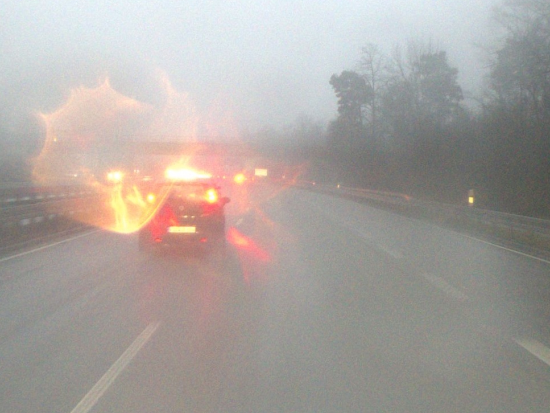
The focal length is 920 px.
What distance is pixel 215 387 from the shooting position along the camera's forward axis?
22.6 ft

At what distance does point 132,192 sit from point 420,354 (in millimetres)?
9213

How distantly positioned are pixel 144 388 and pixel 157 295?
973cm

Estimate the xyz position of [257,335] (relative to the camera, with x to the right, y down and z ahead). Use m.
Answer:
(-0.16, 1.14, 8.61)

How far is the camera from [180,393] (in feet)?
21.6

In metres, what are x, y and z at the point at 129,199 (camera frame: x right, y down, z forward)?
(-2.53, -0.12, 16.16)

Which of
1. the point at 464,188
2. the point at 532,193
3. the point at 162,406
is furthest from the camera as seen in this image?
the point at 532,193

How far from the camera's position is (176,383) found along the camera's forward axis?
687 cm

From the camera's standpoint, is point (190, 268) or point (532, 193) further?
point (532, 193)

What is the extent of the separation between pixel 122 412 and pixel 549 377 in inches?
132

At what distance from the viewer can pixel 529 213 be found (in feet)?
150

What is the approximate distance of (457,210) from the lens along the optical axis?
30.6m

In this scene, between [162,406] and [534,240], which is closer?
[162,406]

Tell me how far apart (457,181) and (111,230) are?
674 inches

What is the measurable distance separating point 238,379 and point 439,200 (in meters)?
24.4

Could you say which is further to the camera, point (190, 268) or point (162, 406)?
point (190, 268)

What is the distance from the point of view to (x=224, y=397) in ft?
21.8

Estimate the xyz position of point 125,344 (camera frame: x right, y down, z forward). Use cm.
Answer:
(-135, 119, 837)

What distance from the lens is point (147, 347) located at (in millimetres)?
8345

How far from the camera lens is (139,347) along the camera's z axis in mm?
8230

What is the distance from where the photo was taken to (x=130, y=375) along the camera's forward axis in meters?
7.12

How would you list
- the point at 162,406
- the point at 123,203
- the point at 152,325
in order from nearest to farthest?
the point at 162,406 → the point at 152,325 → the point at 123,203

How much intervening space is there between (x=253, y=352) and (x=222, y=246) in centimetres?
841
